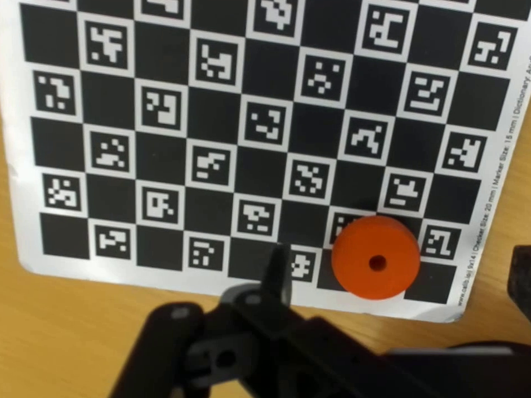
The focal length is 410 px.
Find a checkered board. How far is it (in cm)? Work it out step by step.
Location: (257, 166)
Edges: (8, 160), (507, 160)
Span in the image = 507 - 8 = 499 px
Physical span: about 20.0 cm
Distance from the camera = focal length * physical span / span in the image = 410 * 20.0 / 499 = 16.4 cm
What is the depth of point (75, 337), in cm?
21.6
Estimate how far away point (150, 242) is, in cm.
17.6
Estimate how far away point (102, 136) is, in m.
0.160
